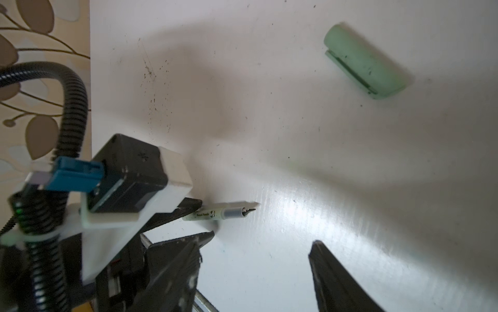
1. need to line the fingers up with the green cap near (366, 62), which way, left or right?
right
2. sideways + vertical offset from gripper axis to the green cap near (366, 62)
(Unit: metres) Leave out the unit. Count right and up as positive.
(0.069, 0.085)
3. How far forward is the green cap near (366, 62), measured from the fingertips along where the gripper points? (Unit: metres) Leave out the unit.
0.055
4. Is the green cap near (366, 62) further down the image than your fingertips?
no
